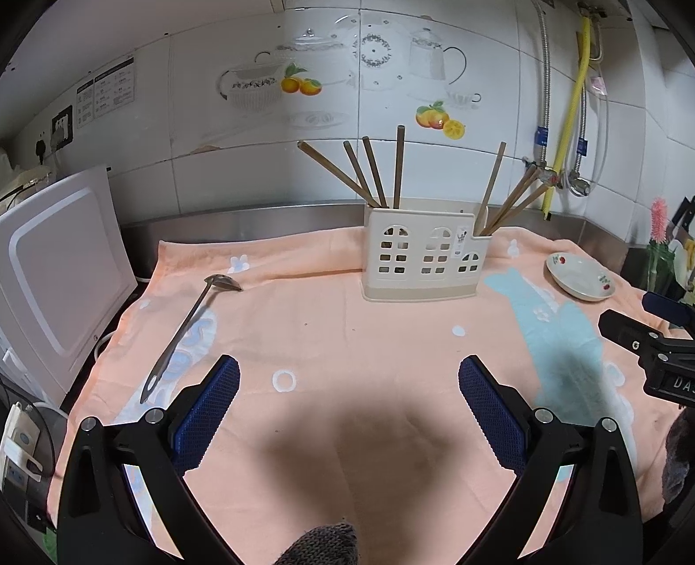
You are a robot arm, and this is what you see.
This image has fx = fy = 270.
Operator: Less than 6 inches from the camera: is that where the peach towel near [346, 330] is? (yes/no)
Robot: no
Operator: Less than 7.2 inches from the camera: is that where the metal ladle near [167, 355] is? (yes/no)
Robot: no
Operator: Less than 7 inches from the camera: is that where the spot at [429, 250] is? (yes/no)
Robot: no
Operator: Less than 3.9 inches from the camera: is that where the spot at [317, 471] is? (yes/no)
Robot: no
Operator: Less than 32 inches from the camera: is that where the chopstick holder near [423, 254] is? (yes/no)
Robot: yes
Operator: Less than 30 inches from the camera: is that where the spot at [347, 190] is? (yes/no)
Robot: yes
